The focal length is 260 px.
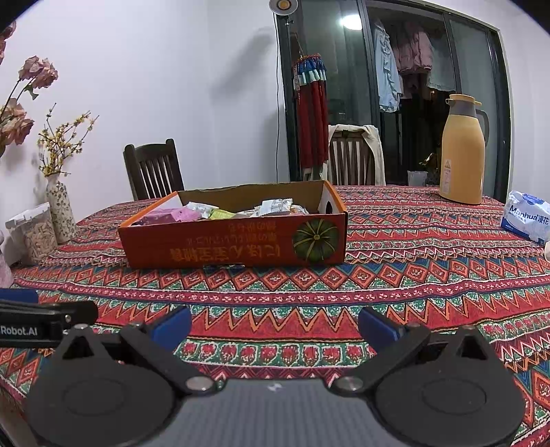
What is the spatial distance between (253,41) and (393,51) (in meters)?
1.726

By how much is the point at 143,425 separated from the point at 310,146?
1693 millimetres

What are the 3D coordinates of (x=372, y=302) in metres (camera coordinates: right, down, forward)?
(0.101, 0.057, 0.252)

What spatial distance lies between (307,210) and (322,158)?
1.175 metres

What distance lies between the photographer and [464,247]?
33.3 cm

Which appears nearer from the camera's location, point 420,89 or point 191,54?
point 191,54

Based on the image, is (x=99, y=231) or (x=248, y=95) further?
(x=248, y=95)

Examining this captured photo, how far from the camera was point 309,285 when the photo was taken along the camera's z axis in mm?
294

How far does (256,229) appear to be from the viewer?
315 mm

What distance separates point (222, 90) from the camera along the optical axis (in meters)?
1.757

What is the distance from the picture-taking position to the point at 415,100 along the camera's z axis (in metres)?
2.769

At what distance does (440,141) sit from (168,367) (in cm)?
429.7

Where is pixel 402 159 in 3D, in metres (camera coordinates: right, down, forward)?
(1.826, -1.285, 3.222)

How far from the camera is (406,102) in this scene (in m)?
2.822

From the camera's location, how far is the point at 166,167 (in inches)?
48.22

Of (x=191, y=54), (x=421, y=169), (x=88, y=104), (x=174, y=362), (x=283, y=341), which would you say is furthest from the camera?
(x=421, y=169)

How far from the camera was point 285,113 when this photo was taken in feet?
6.009

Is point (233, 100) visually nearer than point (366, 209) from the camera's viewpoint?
No

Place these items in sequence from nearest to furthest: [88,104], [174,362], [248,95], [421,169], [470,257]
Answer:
[174,362] → [470,257] → [88,104] → [248,95] → [421,169]

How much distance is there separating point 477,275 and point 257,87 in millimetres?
2026

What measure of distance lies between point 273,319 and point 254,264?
0.358 feet

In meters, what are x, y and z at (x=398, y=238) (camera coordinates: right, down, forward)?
(0.205, -0.016, 0.392)

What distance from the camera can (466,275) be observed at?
26.4 centimetres
